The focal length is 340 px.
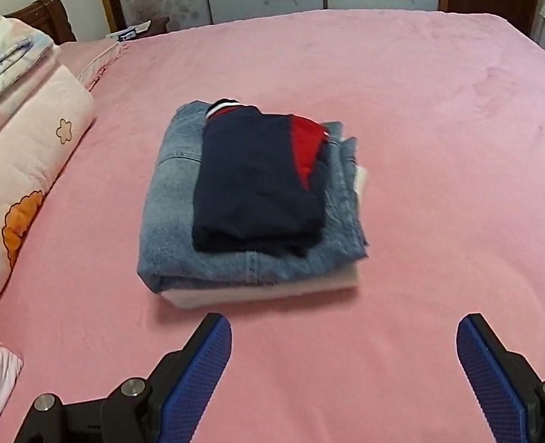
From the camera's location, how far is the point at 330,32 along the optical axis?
105.1 cm

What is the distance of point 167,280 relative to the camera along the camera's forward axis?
39.3 centimetres

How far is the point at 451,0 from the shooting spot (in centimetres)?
206.5

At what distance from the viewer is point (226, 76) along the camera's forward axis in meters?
0.918

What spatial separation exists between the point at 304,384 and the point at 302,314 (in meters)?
0.092

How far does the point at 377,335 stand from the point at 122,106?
922mm

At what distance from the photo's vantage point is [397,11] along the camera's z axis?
1.176 m

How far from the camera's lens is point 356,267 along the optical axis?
40.1 cm

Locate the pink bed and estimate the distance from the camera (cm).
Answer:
(453,163), 53.7 cm

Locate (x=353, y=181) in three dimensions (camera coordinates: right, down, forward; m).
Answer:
(0.102, -0.051, 0.428)

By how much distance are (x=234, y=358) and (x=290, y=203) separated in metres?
0.198

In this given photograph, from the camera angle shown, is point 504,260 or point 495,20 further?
point 495,20

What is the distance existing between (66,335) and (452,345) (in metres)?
0.546

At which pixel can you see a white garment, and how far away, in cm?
(264,294), 41.9 cm

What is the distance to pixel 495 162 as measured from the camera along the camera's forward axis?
0.522m

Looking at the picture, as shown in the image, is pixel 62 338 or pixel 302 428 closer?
pixel 302 428

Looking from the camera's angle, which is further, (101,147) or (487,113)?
(101,147)

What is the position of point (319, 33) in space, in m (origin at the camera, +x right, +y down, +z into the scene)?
(0.136, -0.653, 1.054)

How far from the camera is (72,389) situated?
1.269ft
